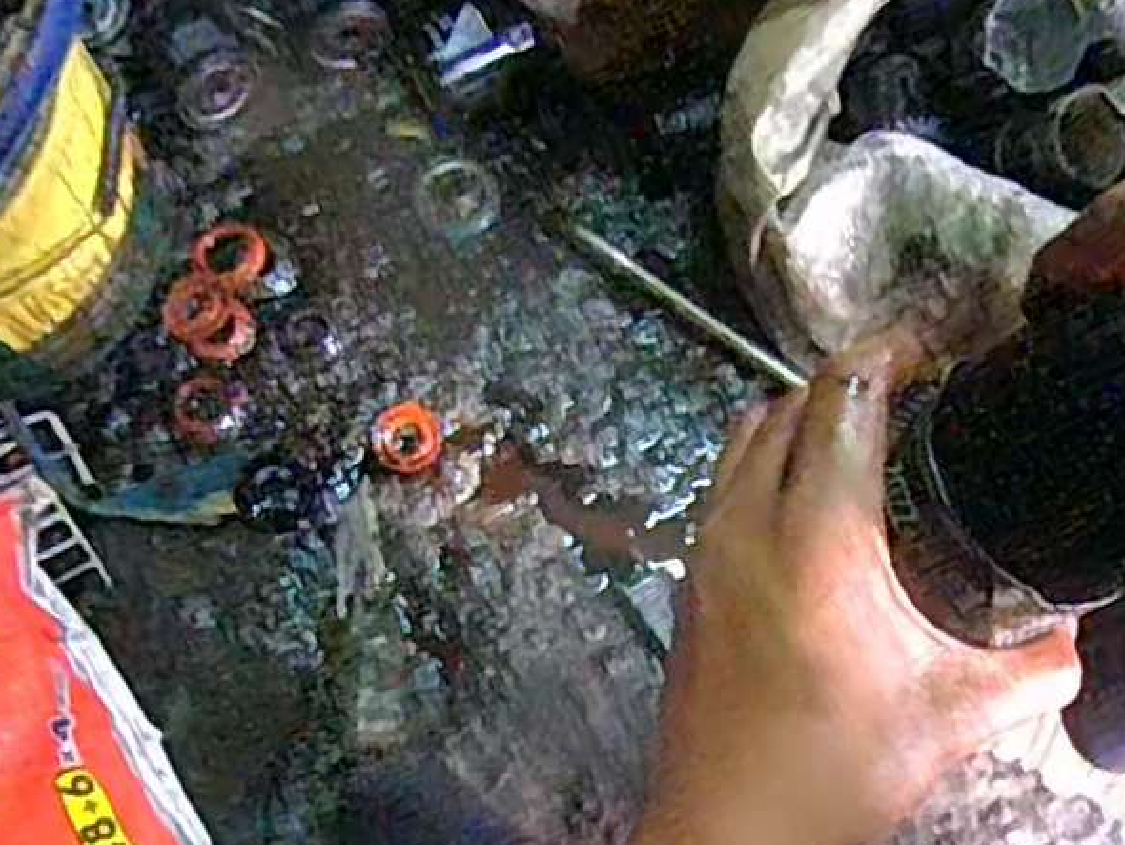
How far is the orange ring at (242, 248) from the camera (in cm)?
85.4
